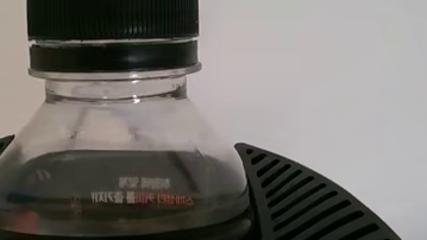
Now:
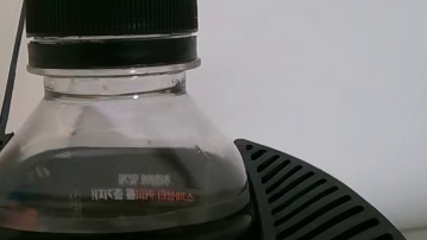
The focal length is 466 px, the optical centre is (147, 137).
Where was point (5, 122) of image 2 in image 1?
hidden
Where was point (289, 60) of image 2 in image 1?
[344, 93]
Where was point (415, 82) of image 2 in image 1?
out of view
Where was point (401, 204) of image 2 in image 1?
out of view
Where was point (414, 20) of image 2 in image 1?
out of view
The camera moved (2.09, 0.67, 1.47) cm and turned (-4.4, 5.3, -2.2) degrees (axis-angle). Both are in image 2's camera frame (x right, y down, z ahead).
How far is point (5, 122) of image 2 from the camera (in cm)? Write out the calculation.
Same point in image 1: hidden, so can't triangulate
Estimated depth ≈ 64.5 cm
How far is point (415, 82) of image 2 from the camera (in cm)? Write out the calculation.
Same point in image 1: out of view, so can't triangulate
Estimated depth ≈ 74.3 cm
